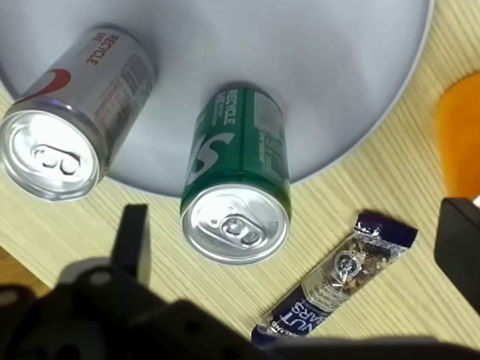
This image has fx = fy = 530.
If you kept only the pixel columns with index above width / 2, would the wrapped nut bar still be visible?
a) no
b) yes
b)
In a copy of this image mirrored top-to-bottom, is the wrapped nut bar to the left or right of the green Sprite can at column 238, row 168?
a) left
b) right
b)
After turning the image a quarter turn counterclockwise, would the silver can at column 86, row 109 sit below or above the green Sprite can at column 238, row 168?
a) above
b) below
b)
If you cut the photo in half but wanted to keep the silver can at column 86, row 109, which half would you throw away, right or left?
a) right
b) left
a)
